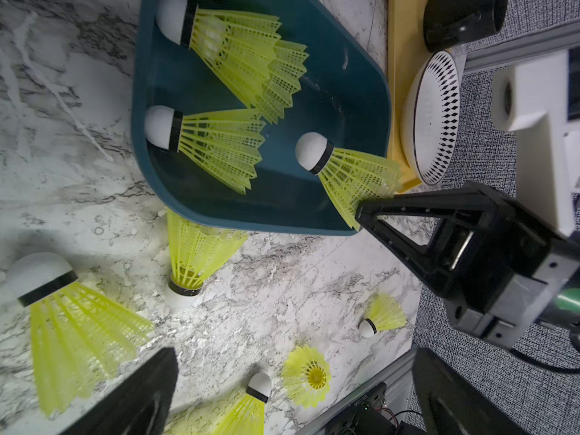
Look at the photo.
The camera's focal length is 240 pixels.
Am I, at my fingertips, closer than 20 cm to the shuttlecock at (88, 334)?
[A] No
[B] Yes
B

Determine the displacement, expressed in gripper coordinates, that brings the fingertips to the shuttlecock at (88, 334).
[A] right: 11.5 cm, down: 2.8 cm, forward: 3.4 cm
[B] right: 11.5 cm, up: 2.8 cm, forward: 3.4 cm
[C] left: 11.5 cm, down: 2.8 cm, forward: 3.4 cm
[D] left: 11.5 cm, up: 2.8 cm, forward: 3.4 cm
C

